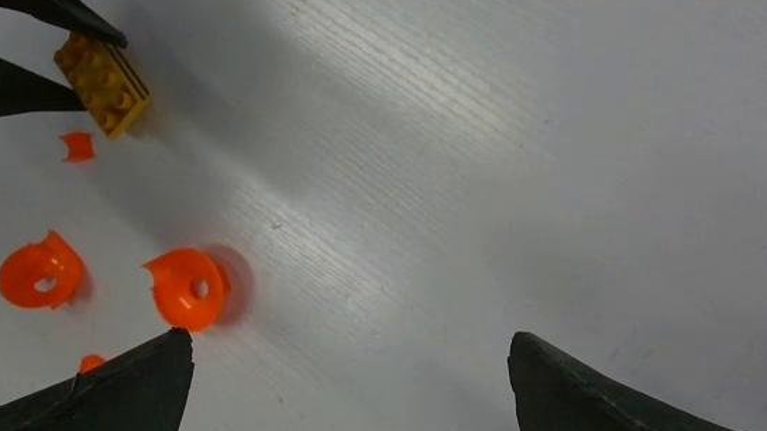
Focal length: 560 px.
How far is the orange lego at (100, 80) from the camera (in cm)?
32.3
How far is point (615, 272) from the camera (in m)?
0.247
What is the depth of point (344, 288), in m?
0.293
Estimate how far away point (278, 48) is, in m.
0.294
